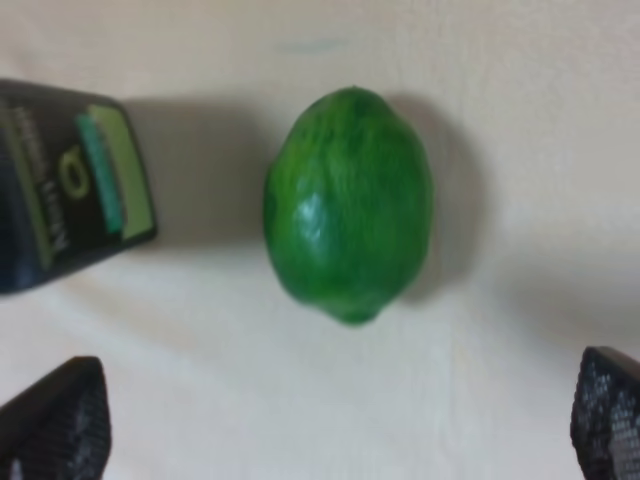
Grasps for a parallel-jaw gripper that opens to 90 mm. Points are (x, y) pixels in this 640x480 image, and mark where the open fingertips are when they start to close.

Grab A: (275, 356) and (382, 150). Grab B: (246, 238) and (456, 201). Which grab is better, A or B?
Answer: B

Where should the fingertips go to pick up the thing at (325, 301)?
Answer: [[238, 204], [459, 214]]

